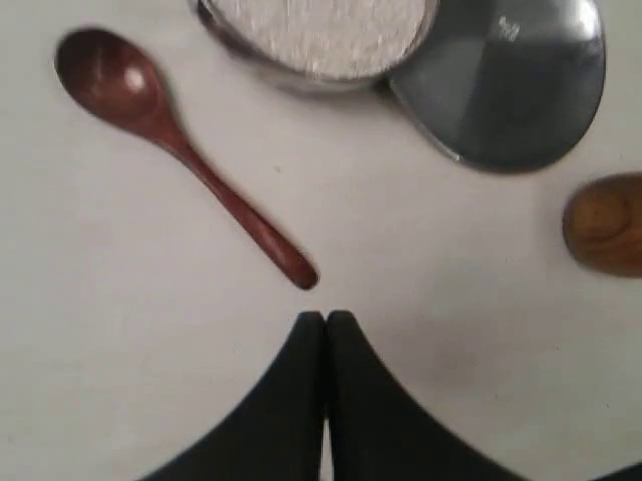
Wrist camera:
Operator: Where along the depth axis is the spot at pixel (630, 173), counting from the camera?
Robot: Approximately 339mm.
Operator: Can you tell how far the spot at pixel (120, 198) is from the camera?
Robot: Approximately 246mm.
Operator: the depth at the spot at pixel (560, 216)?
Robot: Approximately 375mm.
